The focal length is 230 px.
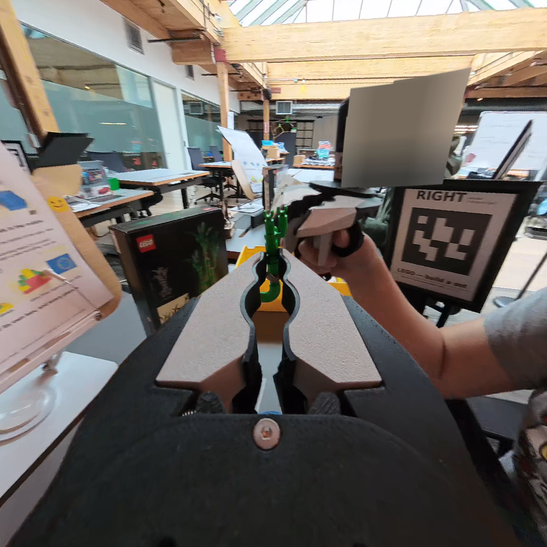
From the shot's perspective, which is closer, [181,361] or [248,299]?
[181,361]

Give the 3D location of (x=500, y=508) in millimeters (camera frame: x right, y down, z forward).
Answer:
(259, 267, 261)

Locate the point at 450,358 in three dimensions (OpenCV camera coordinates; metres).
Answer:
(0.260, 0.125, 0.338)

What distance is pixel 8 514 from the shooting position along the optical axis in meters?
0.263

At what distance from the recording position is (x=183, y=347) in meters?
0.074

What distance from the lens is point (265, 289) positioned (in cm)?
41.7

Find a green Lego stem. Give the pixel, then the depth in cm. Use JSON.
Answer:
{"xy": [271, 236], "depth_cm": 13.3}

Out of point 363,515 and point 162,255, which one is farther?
point 162,255

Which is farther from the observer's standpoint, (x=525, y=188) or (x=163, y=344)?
(x=525, y=188)

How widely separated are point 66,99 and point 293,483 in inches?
217.14

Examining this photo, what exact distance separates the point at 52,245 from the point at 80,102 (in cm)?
525.5

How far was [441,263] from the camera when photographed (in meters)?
0.582

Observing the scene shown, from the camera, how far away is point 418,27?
4.307 m

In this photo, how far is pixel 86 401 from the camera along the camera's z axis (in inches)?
14.85

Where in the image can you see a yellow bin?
(247, 254)

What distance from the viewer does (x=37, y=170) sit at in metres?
1.320

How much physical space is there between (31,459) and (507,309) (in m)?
0.676

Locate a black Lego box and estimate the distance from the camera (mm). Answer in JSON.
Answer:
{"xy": [174, 260], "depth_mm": 411}

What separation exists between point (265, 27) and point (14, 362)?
7089mm

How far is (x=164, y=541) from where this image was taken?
0.038 metres
